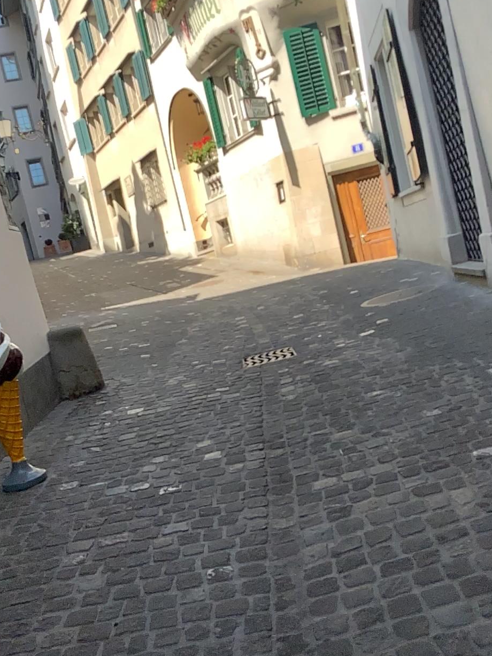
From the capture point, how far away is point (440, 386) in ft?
13.4

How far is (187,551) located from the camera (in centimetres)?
295

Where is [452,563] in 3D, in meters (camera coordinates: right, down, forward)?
(0.58, 0.67, 2.43)

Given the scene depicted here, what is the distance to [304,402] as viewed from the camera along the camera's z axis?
4.42m

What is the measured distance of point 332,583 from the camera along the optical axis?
8.25 feet

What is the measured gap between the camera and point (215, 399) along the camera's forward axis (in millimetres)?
4926

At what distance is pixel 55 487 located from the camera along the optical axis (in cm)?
398

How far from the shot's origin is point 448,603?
7.35ft

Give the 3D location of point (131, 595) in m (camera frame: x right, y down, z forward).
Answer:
(-0.36, 0.85, 2.71)

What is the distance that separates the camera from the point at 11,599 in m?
2.87

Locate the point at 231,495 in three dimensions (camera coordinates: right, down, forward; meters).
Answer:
(-0.06, 0.66, 3.37)

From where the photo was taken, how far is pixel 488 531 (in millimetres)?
2545
